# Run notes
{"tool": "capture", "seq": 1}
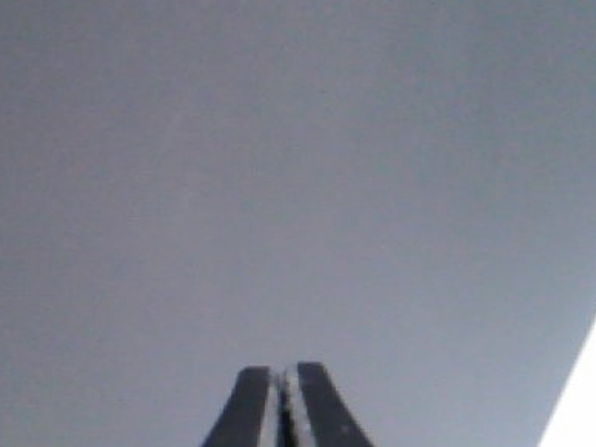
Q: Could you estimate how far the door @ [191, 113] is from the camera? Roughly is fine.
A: 12 in
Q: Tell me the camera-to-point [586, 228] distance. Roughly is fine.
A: 19 in
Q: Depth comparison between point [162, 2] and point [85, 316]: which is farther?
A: point [85, 316]
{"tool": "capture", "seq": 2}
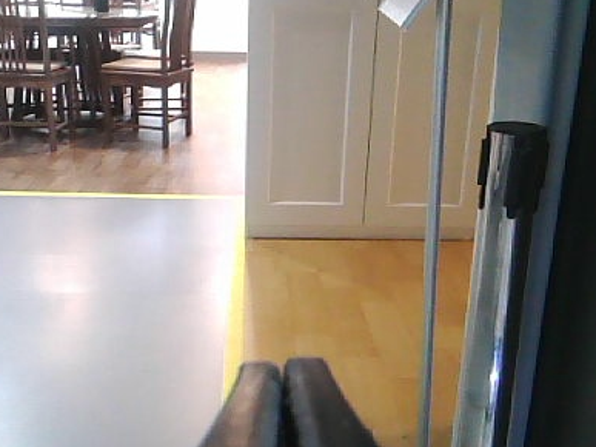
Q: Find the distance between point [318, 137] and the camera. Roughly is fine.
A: 106 in
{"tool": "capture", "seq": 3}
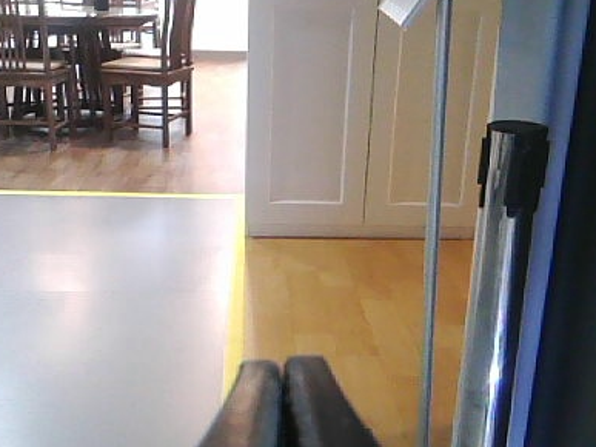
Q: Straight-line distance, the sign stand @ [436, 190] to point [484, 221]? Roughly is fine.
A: 12 in
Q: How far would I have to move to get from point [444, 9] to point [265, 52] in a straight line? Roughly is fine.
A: 63 in
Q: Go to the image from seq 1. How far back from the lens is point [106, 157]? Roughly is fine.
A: 11 in
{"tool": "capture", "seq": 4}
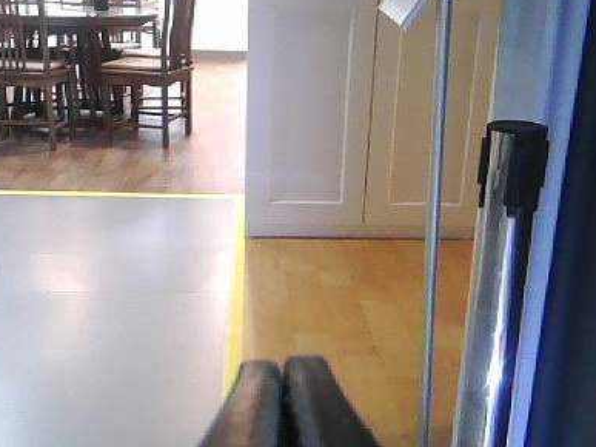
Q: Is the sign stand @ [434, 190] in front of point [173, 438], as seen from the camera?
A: yep
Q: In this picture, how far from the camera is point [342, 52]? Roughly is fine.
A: 103 in
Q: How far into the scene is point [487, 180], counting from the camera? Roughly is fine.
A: 34 in
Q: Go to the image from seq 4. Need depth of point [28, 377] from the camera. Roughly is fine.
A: 78 in
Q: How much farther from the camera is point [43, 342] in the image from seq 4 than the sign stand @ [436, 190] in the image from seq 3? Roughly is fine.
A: 40 in
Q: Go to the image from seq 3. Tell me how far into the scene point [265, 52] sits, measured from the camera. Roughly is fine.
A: 102 in
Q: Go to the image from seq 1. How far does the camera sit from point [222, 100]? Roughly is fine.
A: 12 in
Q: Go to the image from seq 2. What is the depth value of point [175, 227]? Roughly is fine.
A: 116 in
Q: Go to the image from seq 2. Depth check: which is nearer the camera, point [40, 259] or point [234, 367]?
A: point [234, 367]
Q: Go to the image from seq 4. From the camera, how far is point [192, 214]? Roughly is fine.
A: 121 in
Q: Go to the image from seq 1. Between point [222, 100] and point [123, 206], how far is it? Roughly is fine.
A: 2 in
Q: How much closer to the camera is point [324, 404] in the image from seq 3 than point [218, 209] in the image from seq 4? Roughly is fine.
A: 120 in
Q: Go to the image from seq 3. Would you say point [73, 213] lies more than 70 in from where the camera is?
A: yep
